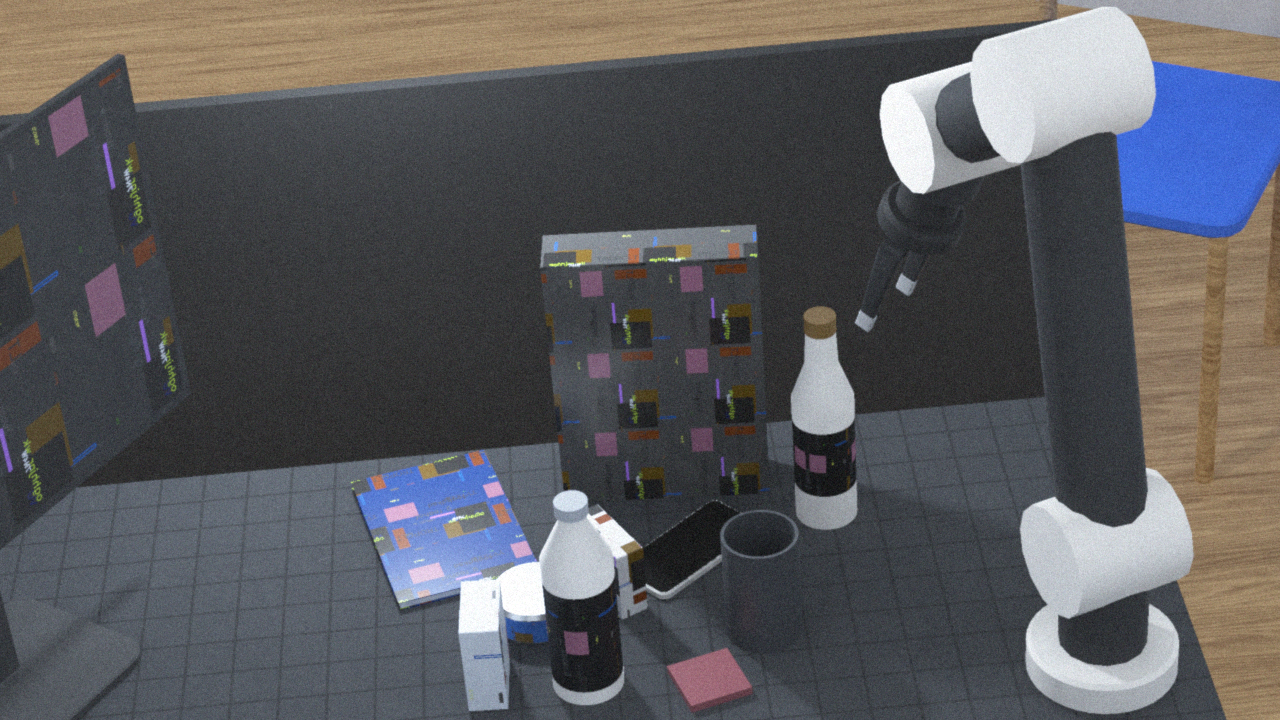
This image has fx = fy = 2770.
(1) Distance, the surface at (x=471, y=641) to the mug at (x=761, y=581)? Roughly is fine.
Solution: ~27 cm
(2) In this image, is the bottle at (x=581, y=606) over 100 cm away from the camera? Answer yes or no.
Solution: Yes
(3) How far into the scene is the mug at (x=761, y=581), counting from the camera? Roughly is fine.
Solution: The depth is 249 cm.
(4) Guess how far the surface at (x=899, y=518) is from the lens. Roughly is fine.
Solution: Roughly 269 cm.
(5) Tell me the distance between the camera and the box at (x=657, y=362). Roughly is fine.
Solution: 265 cm from the camera.
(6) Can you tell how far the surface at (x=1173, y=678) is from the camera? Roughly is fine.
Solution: I'd say 246 cm.
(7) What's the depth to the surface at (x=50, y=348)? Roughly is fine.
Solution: The camera is 249 cm from the surface at (x=50, y=348).
